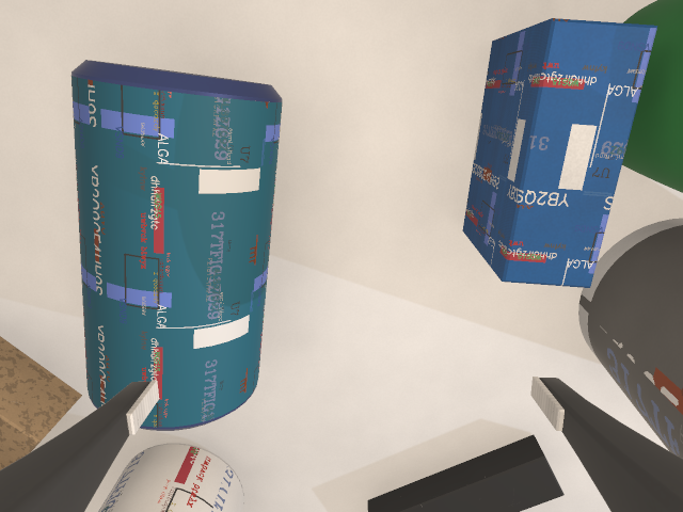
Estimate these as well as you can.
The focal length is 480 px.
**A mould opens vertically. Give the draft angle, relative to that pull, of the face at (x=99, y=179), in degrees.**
64

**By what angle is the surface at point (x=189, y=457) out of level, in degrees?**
90

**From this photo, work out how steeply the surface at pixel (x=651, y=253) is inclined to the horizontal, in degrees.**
87

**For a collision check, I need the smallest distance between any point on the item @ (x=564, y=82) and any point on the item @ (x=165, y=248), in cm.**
7.6

